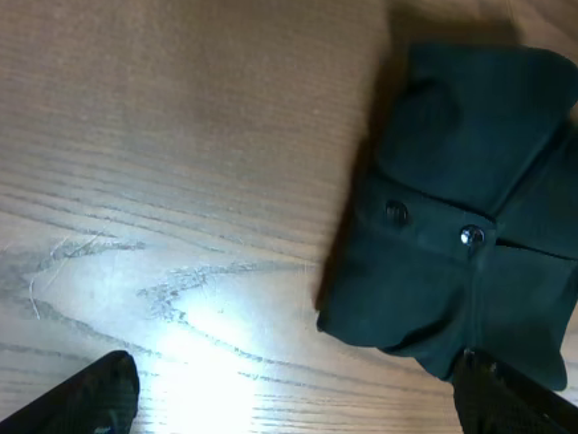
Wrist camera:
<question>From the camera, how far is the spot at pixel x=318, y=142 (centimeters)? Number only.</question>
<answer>28</answer>
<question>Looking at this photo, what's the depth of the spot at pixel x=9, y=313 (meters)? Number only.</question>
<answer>0.26</answer>
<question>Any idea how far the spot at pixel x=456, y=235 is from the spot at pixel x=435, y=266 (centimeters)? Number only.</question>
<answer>2</answer>
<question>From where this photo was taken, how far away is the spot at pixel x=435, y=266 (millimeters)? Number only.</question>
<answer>250</answer>
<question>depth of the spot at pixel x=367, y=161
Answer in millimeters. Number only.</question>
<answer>285</answer>
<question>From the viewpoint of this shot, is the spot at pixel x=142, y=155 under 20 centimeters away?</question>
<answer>nope</answer>
